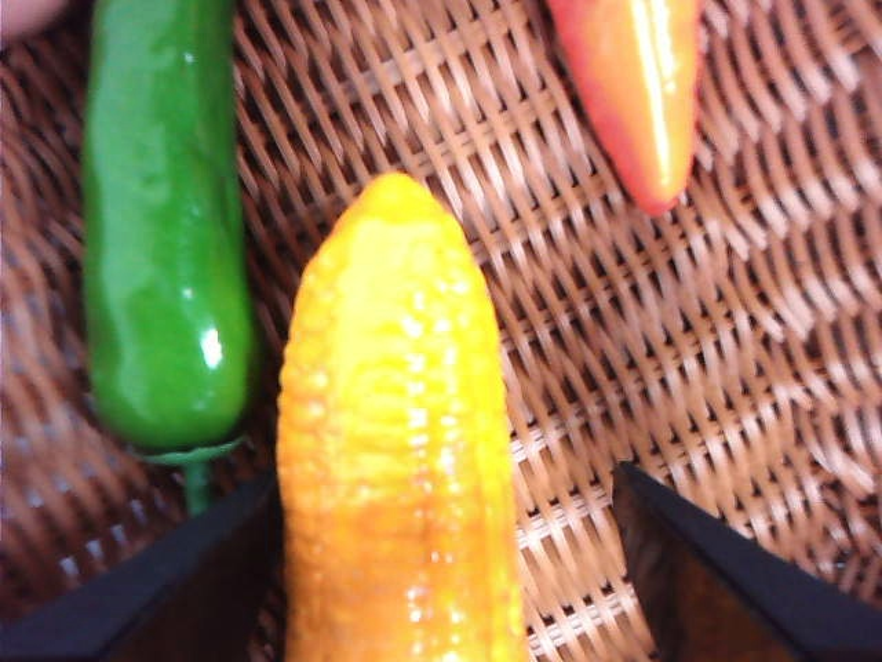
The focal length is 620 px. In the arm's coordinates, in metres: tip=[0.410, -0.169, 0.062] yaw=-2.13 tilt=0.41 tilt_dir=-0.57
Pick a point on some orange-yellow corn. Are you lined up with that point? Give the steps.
Orange-yellow corn: at (400, 455)
Going straight down, the gripper lands at: (456, 482)
Gap right in the image ≈ -0.009 m
Gap up in the image ≈ 0.010 m
Image right, in the arm's axes = (cos(yaw), sin(yaw)) = (cos(-2.13), sin(-2.13)) = (-0.531, -0.848)
Image up, in the arm's axes = (-sin(yaw), cos(yaw)) = (0.848, -0.531)
Move = gap right × image right + gap up × image up = -0.009 × (-0.531, -0.848) + 0.010 × (0.848, -0.531) = (0.013, 0.002) m
Target = tip + move = (0.410, -0.169) + (0.013, 0.002) = (0.423, -0.167) m
Distance to move = √(0.013² + 0.002²) = 0.013 m
Lined up (within 0.02 m)? 0.013 < 0.02, so yes
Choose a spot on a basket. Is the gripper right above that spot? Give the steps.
Basket: at (620, 345)
Going straight down, the gripper lands at: (456, 482)
Gap right in the image ≈ 0.039 m
Gap up in the image ≈ 0.027 m
Image right, in the arm's axes = (cos(yaw), sin(yaw)) = (cos(-2.13), sin(-2.13)) = (-0.531, -0.848)
Image up, in the arm's axes = (-sin(yaw), cos(yaw)) = (0.848, -0.531)
Move = gap right × image right + gap up × image up = 0.039 × (-0.531, -0.848) + 0.027 × (0.848, -0.531) = (0.002, -0.047) m
Target = tip + move = (0.410, -0.169) + (0.002, -0.047) = (0.412, -0.216) m
Distance to move = √(0.002² + (-0.047)²) = 0.047 m
Lined up (within 0.02 m)? 0.047 ≥ 0.02, so no
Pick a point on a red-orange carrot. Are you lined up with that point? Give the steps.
Red-orange carrot: at (637, 83)
Going straight down, the gripper lands at: (456, 482)
Gap right in the image ≈ 0.037 m
Gap up in the image ≈ 0.079 m
Image right, in the arm's axes = (cos(yaw), sin(yaw)) = (cos(-2.13), sin(-2.13)) = (-0.531, -0.848)
Image up, in the arm's axes = (-sin(yaw), cos(yaw)) = (0.848, -0.531)
Move = gap right × image right + gap up × image up = 0.037 × (-0.531, -0.848) + 0.079 × (0.848, -0.531) = (0.047, -0.073) m
Target = tip + move = (0.410, -0.169) + (0.047, -0.073) = (0.457, -0.242) m
Distance to move = √(0.047² + (-0.073)²) = 0.087 m
Lined up (within 0.02 m)? 0.087 ≥ 0.02, so no
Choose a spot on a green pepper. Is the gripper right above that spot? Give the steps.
Green pepper: at (159, 235)
Going straight down, the gripper lands at: (456, 482)
Gap right in the image ≈ -0.053 m
Gap up in the image ≈ 0.047 m
Image right, in the arm's axes = (cos(yaw), sin(yaw)) = (cos(-2.13), sin(-2.13)) = (-0.531, -0.848)
Image up, in the arm's axes = (-sin(yaw), cos(yaw)) = (0.848, -0.531)
Move = gap right × image right + gap up × image up = -0.053 × (-0.531, -0.848) + 0.047 × (0.848, -0.531) = (0.068, 0.020) m
Target = tip + move = (0.410, -0.169) + (0.068, 0.020) = (0.478, -0.149) m
Distance to move = √(0.068² + 0.020²) = 0.071 m
Lined up (within 0.02 m)? 0.071 ≥ 0.02, so no
